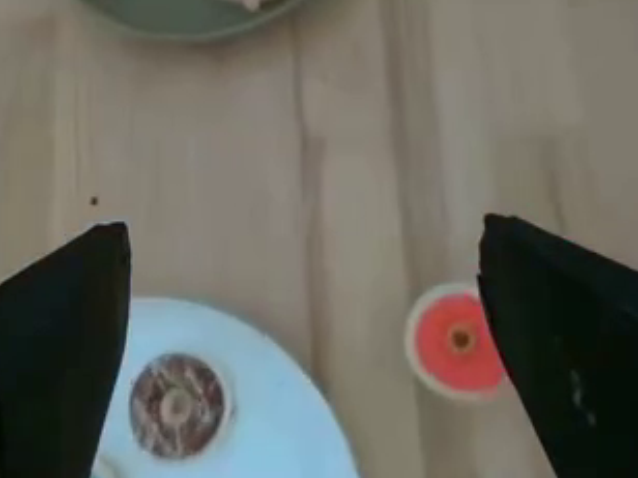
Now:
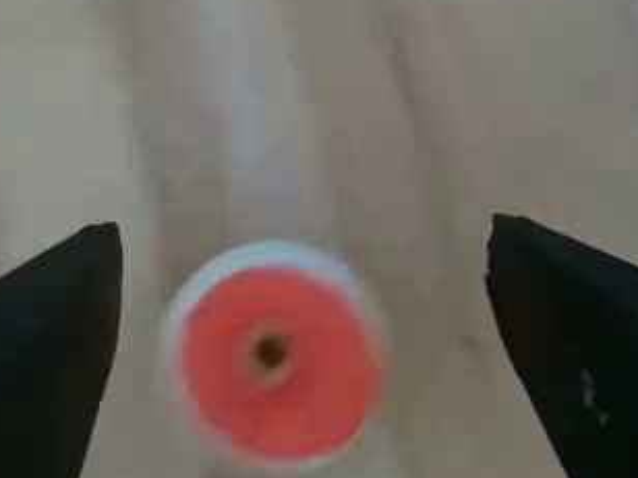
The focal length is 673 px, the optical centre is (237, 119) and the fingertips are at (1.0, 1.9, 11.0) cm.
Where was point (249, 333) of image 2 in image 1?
[449, 327]
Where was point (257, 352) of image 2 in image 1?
[453, 337]
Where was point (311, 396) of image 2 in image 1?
[477, 363]
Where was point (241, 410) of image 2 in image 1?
[441, 363]
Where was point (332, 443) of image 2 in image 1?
[485, 388]
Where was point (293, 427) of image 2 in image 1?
[466, 376]
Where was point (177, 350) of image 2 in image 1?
[413, 329]
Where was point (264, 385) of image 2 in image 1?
[454, 354]
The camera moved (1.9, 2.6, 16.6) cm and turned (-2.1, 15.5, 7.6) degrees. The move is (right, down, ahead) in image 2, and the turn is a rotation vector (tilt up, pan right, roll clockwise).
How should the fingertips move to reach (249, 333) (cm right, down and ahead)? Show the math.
Match in image 1: (449, 327)
Lens distortion: small
Corrected for the turn = (449, 327) rotated by (2.1, -15.5, -7.6) degrees = (282, 274)
Disparity in y = 274 − 333 = -59 px
Pixels from centre = 274 − 119 = 155 px
Depth = (focal length × move down − pixels from centre × move ahead) / disparity = (673 × 2.6 − 155 × 16.6) / (-59) = (1749.8 − 2573) / (-59) = -823.2 / (-59) = 14.0 cm
Right of the camera = (x − centre x) × depth / focal length = (249 − 237) × 14.0 / 673 = 0.2 cm
Down from the camera = (y − centre y) × depth / focal length = (333 − 119) × 14.0 / 673 = 4.5 cm
From the fingertips = (right, down, depth) − fingertips = (0.2, 4.5, 14.0) − (1.0, 1.9, 11.0) = (-0.8, 2.6, 3.0) cm
If I closed now, would that point be between the fingertips? no
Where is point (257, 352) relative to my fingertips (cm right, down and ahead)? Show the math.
Match in image 1: (453, 337)
Lens distortion: small
Corrected for the turn = (453, 337) rotated by (2.1, -15.5, -7.6) degrees = (287, 283)
Disparity in y = 283 − 352 = -69 px
Pixels from centre = 283 − 119 = 164 px
Depth = (focal length × move down − pixels from centre × move ahead) / disparity = (673 × 2.6 − 164 × 16.6) / (-69) = (1749.8 − 2722.4) / (-69) = -972.6 / (-69) = 14.1 cm
Right of the camera = (x − centre x) × depth / focal length = (257 − 237) × 14.1 / 673 = 0.4 cm
Down from the camera = (y − centre y) × depth / focal length = (352 − 119) × 14.1 / 673 = 4.9 cm
From the fingertips = (right, down, depth) − fingertips = (0.4, 4.9, 14.1) − (1.0, 1.9, 11.0) = (-0.6, 3.0, 3.1) cm
If I closed now, would that point be between the fingertips? no
